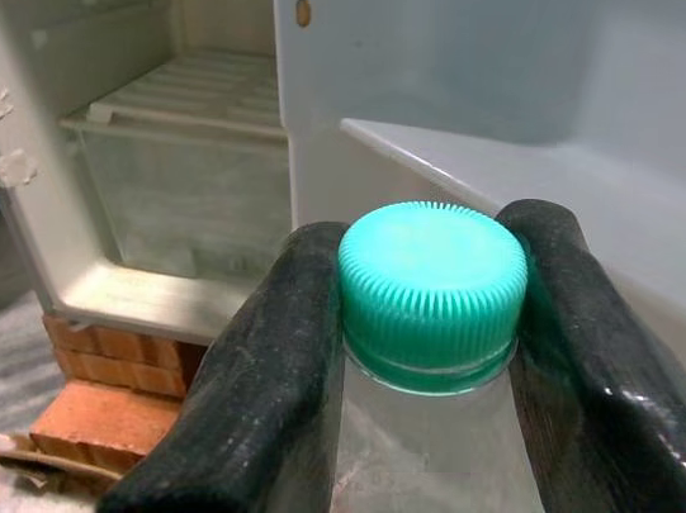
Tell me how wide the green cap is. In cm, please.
2.6 cm

